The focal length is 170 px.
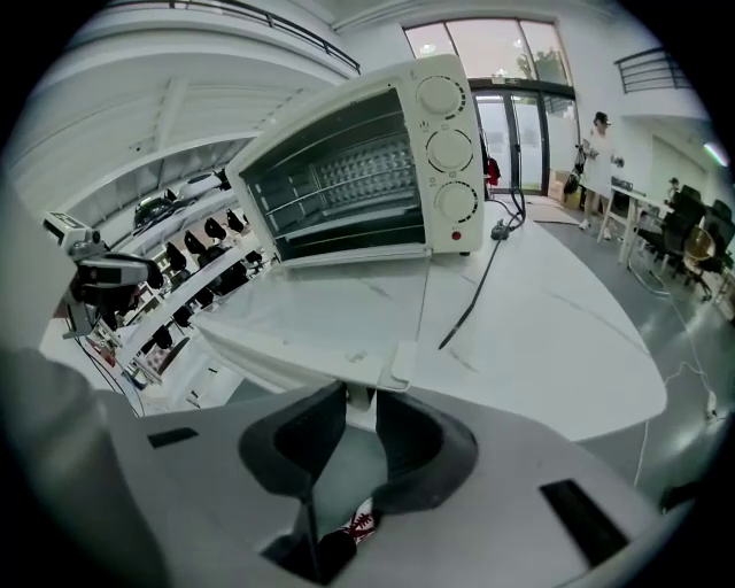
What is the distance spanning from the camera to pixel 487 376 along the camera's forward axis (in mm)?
115

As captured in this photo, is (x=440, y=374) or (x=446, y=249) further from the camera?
(x=446, y=249)

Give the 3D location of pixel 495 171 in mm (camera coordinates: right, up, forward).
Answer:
(2670, 2590, 2608)

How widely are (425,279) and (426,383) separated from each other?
0.145 meters

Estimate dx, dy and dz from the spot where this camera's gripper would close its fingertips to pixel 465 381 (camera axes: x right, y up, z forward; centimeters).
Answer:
(8.6, -1.4, 1.2)

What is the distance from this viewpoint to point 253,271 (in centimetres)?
173.5

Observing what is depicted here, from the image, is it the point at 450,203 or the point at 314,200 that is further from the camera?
the point at 314,200

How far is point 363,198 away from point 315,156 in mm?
168

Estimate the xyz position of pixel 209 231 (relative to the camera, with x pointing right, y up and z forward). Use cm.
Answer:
(-143.2, 60.3, 121.0)

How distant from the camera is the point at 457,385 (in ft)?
0.388

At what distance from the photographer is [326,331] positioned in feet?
0.653

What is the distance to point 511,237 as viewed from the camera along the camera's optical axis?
0.861ft

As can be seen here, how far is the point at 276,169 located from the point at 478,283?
454 mm

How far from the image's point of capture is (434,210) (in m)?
0.203

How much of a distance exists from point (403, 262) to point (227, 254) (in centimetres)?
157.6

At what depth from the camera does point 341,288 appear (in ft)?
0.874

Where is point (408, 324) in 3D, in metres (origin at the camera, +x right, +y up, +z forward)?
(0.045, -0.029, 0.181)

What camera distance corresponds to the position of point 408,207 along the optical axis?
0.225 m

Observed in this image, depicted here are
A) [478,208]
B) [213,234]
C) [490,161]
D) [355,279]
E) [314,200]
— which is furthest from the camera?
[490,161]

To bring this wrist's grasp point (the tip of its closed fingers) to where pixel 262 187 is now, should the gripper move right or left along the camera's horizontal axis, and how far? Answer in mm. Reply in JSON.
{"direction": "left", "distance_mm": 216}

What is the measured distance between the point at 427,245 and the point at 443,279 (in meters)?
0.057

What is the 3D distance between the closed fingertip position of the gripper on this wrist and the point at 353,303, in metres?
0.131

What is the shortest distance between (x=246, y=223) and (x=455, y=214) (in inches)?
79.47

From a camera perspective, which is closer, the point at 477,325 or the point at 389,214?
the point at 477,325

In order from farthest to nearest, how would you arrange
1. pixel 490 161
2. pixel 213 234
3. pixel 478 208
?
pixel 490 161 > pixel 213 234 > pixel 478 208

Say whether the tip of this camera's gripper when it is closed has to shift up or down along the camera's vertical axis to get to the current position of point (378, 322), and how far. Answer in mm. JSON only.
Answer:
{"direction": "up", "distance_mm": 25}

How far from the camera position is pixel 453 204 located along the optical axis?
0.618ft
